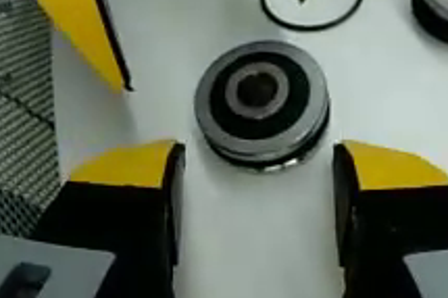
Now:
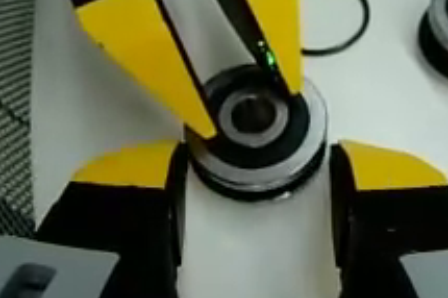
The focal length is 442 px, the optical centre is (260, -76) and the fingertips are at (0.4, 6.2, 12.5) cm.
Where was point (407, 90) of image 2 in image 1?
[402, 56]
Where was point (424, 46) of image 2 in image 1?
[416, 12]
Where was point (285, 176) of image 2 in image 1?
[289, 144]
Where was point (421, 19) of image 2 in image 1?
out of view
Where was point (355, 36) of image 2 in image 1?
[351, 9]
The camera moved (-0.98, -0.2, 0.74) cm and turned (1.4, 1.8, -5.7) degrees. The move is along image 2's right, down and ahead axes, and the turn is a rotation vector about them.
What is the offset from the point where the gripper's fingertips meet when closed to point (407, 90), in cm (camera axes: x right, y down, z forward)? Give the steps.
Match in image 1: (402, 56)
Lens distortion: too large to triangulate
Depth ≈ 13.9 cm
Right of the camera ≈ 5.1 cm
Down from the camera ≈ 5.7 cm
Offset = (right, down, depth) - fingertips = (5.1, 5.7, 13.9) - (0.4, 6.2, 12.5) = (4.7, -0.5, 1.4) cm
If I closed now, would that point be between the fingertips? maybe
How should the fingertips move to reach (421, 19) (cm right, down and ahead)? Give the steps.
Match in image 1: out of view, so can't triangulate
Depth ≈ 15.5 cm
Right of the camera ≈ 6.0 cm
Down from the camera ≈ 3.5 cm
Offset = (right, down, depth) - fingertips = (6.0, 3.5, 15.5) - (0.4, 6.2, 12.5) = (5.6, -2.7, 3.0) cm
If I closed now, would that point be between the fingertips? no
